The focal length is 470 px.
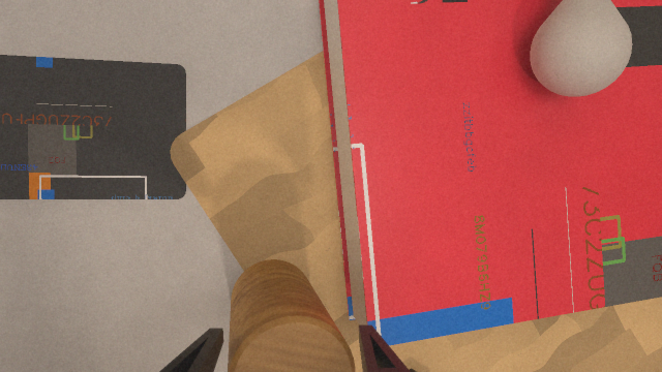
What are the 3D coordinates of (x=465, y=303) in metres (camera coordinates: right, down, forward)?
(0.051, 0.045, 0.177)

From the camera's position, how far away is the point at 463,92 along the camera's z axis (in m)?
0.17

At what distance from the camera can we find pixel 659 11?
18.9cm

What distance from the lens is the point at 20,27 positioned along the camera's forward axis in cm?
17.5

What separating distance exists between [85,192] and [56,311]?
0.157 ft

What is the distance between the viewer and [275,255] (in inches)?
7.70

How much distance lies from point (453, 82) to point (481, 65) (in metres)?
0.01

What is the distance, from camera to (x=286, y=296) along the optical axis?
14.0cm

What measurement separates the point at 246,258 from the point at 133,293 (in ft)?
0.15

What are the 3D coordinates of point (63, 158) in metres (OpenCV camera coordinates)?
(-0.103, -0.011, 0.179)

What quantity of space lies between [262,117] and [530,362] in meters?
0.17

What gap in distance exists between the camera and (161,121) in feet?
0.61

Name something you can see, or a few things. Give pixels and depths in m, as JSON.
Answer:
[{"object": "card", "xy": [89, 128], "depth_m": 0.180}, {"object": "cylinder", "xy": [282, 324], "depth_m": 0.120}, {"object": "book", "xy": [487, 167], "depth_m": 0.177}, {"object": "bulb", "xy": [580, 48], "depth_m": 0.150}]

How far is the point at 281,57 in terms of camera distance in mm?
194

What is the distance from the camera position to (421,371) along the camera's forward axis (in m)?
0.21
